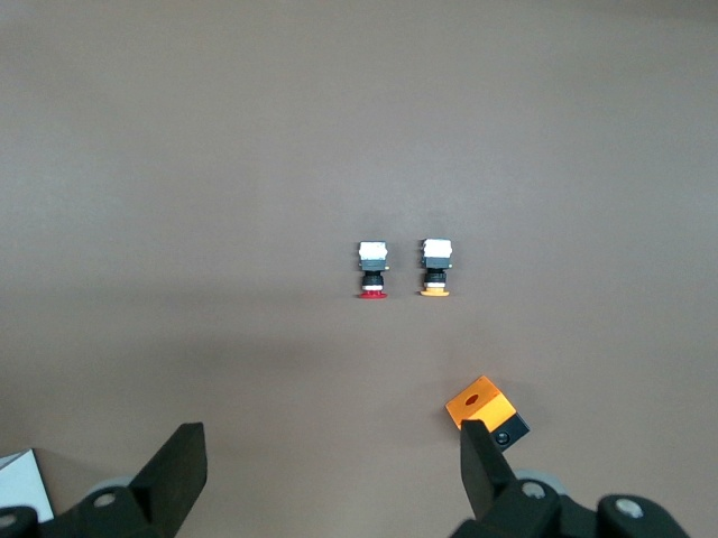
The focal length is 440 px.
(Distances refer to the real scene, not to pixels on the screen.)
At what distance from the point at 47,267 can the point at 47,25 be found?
0.319m

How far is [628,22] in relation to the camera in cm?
59.0

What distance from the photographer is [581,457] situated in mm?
635

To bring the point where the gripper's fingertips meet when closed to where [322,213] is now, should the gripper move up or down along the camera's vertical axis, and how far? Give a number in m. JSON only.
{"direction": "up", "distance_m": 0.138}

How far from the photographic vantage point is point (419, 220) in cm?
60.1

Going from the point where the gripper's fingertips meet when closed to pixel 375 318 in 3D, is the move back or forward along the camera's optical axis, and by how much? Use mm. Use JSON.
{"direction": "forward", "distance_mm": 446}

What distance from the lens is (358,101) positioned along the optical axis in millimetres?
587

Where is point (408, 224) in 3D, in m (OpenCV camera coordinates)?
(0.065, -0.064, 0.601)

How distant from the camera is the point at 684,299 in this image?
2.040 ft

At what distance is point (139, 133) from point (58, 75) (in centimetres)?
12.7

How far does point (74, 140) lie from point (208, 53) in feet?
0.703

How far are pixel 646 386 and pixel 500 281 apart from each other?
0.886 ft

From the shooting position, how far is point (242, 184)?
590mm

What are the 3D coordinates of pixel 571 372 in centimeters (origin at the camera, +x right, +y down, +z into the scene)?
(30.4, 14.8, 62.5)

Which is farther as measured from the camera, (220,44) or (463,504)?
(463,504)

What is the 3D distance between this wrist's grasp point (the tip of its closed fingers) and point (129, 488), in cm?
7.3

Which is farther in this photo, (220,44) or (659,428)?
(659,428)

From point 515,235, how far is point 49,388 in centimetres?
68.5

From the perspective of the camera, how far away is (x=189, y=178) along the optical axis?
1.925 feet

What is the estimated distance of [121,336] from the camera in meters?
0.599

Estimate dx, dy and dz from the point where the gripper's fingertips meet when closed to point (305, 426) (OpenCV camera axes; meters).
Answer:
(-0.069, 0.162, 0.454)

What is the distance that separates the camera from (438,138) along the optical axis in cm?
59.4

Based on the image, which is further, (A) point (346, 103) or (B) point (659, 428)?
(B) point (659, 428)

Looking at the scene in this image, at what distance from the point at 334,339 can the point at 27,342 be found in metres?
0.425

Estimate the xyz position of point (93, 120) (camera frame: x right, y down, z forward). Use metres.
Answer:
(-0.359, -0.202, 0.576)
